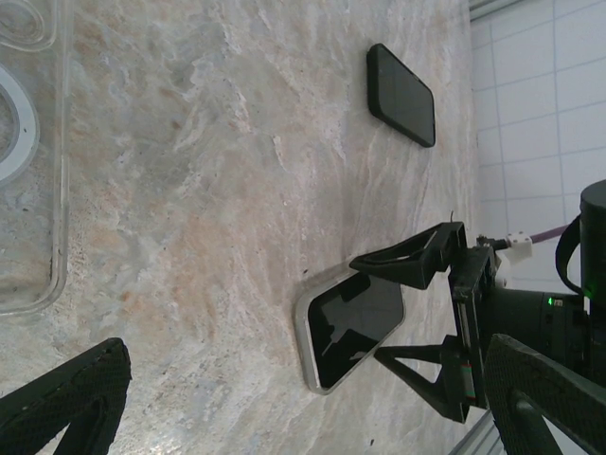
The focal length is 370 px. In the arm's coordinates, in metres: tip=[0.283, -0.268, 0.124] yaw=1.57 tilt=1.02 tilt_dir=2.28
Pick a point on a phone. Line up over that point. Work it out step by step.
Phone: at (401, 100)
Where the gripper would land: (110, 319)
Offset right in the picture ≈ 0.279 m
Offset up in the picture ≈ 0.200 m
Picture right, in the arm's axes = (cos(yaw), sin(yaw)) = (cos(1.57), sin(1.57)) = (0.001, 1.000)
Picture up, in the arm's axes = (-sin(yaw), cos(yaw)) = (-1.000, 0.001)
Move = offset right × picture right + offset up × picture up = 0.279 × (0.001, 1.000) + 0.200 × (-1.000, 0.001) = (-0.200, 0.279) m
Target = tip + move = (0.283, -0.268) + (-0.200, 0.279) = (0.083, 0.011) m
Distance to move = √((-0.200)² + 0.279²) = 0.343 m
Lined up before the move (within 0.02 m)? 0.343 ≥ 0.02, so no
